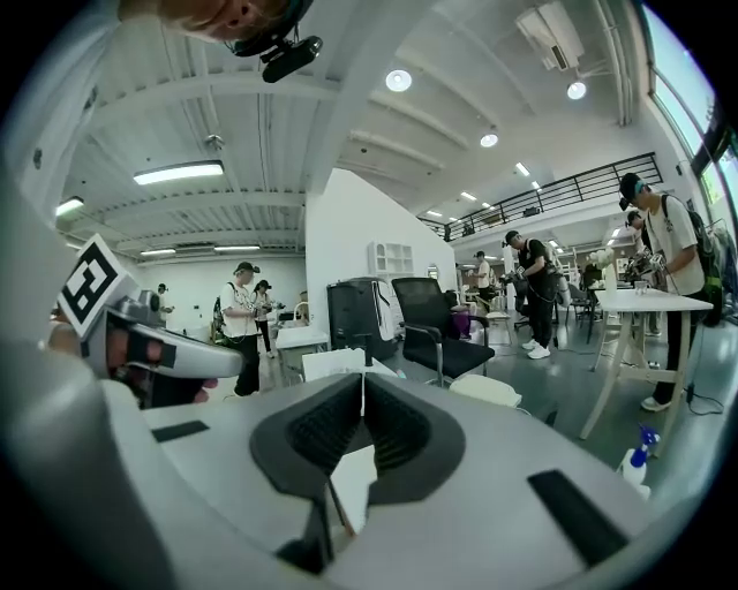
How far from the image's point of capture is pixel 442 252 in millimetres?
4346

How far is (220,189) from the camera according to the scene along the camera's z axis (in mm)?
1923

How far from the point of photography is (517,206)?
4221mm

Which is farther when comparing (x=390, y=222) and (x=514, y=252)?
(x=514, y=252)

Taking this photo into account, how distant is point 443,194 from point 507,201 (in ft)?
8.125

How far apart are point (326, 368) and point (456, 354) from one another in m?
0.793

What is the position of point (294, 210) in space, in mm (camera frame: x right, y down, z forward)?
(-1427, -1532, 3035)

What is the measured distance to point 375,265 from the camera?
10.866 ft

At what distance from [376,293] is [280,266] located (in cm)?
357.6

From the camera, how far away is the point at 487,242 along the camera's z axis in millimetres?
4815

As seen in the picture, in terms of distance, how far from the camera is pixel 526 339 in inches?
77.85

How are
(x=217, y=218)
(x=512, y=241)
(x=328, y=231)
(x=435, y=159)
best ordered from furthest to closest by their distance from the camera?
(x=435, y=159), (x=217, y=218), (x=328, y=231), (x=512, y=241)

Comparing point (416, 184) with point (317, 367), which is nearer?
point (317, 367)

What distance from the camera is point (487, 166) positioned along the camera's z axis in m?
4.272

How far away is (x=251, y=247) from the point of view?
12.876ft

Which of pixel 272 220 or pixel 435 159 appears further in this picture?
pixel 435 159

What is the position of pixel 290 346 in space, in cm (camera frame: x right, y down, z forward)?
(-67.6, 48.7, 138.1)

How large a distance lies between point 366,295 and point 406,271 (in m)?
1.897

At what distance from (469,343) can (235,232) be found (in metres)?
4.861

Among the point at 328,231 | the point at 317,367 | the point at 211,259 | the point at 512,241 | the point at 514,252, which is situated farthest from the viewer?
the point at 514,252

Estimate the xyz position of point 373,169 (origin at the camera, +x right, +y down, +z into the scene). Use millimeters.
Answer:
(162, -4547, 5837)

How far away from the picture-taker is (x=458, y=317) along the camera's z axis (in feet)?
4.167

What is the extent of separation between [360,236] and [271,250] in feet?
9.035
